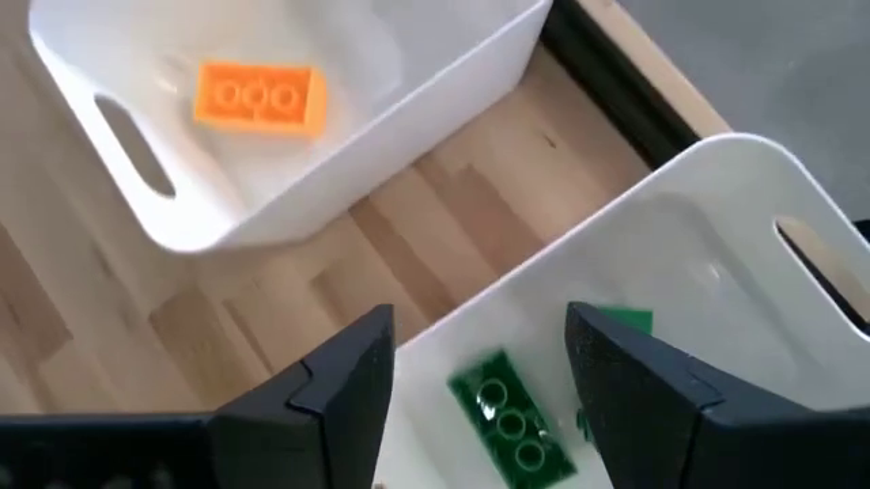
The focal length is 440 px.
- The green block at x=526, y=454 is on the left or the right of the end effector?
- Right
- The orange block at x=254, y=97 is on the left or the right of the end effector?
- Left
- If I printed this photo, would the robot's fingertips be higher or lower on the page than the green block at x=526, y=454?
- Higher
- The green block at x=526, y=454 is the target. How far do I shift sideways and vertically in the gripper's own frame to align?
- 3 centimetres to the right, then 11 centimetres down
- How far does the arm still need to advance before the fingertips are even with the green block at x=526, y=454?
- 7 centimetres
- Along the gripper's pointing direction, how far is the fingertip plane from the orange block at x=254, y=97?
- 15 centimetres
